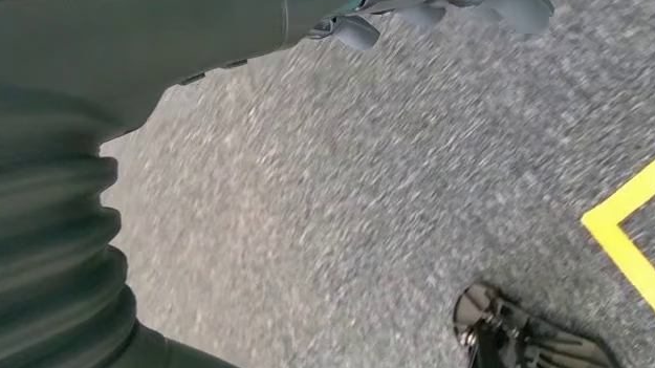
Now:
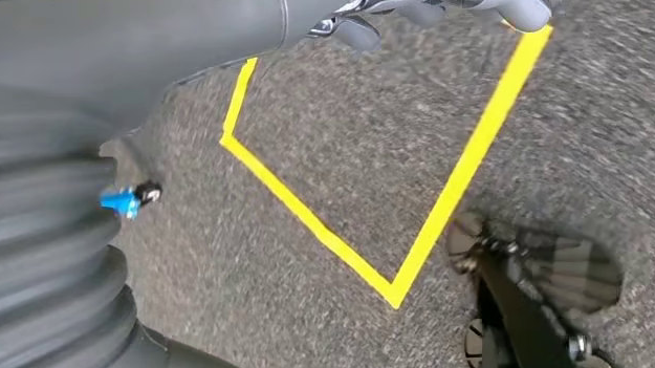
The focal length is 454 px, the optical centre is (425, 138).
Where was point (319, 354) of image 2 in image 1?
out of view
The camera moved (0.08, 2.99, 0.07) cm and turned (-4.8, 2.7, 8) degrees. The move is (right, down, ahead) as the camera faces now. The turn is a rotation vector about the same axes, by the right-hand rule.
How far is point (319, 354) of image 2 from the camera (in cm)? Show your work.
Same point in image 1: out of view, so can't triangulate
Depth by eye ≈ 54.1 cm
